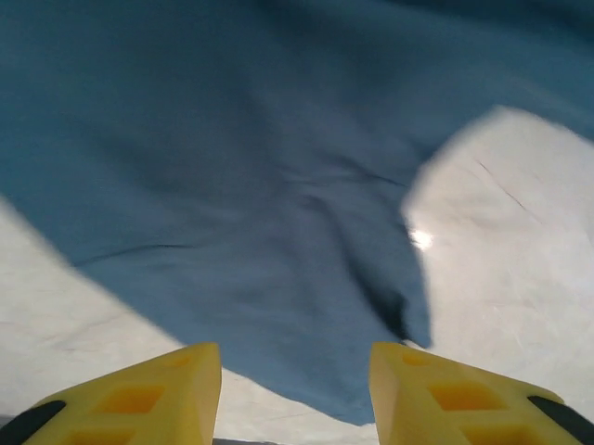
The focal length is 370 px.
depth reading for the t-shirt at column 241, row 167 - 145 mm.
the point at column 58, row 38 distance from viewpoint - 119 mm.
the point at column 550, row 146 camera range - 146 mm.
